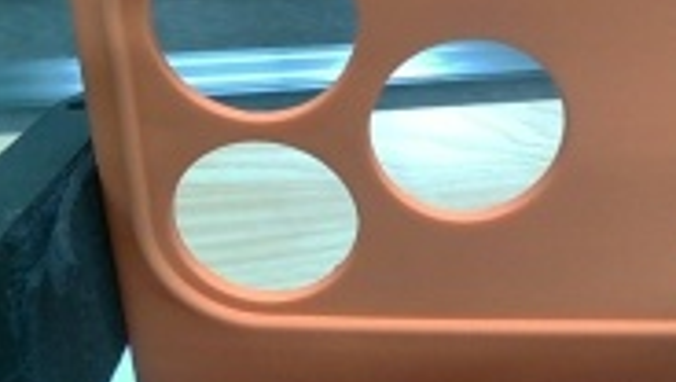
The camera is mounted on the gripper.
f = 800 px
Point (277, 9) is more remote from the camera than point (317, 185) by 1.0 m.
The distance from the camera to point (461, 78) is 1.3 m.
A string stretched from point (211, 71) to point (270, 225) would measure 0.9 m.
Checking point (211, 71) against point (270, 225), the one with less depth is point (270, 225).
